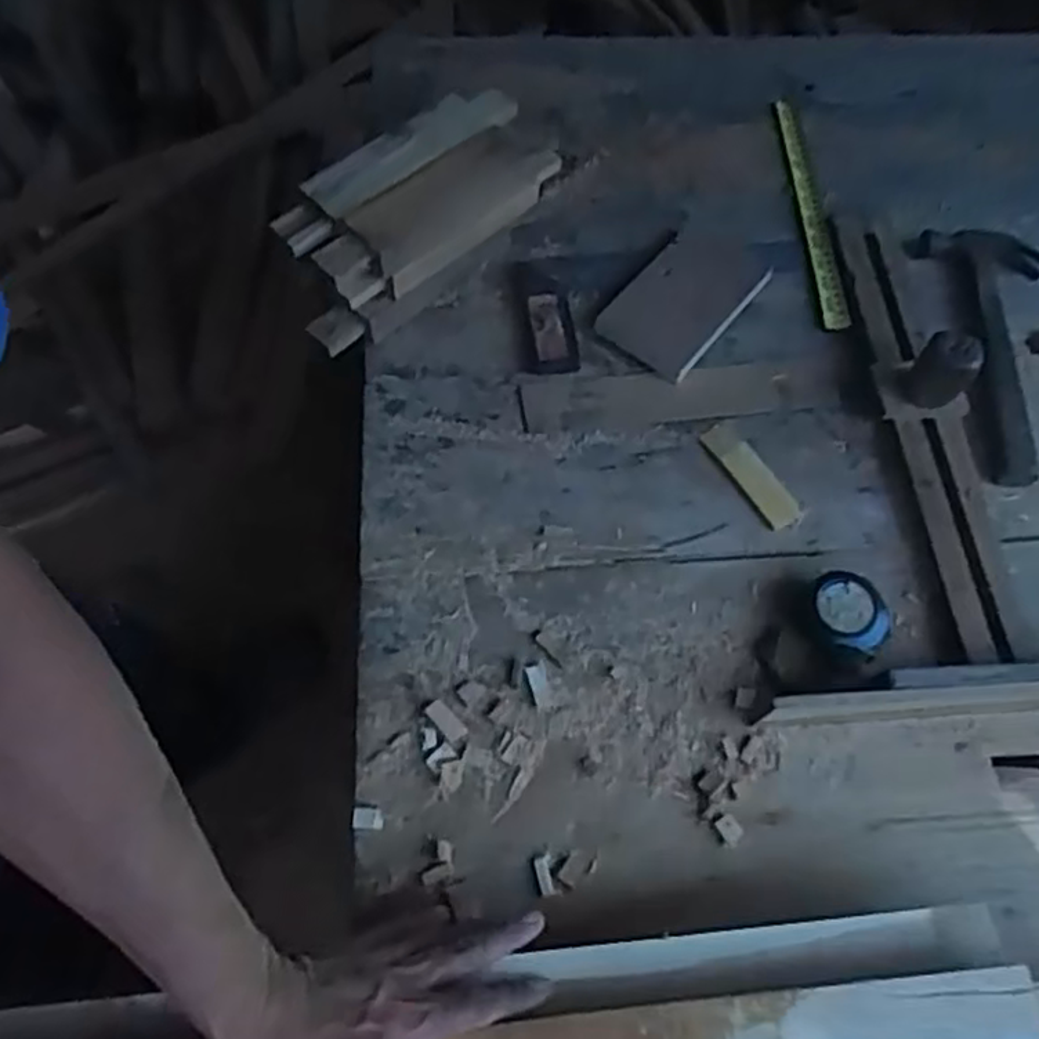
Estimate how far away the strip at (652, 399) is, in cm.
75.1
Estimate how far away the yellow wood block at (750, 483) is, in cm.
72.2
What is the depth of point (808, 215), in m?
0.855
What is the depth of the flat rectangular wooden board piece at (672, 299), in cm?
78.7
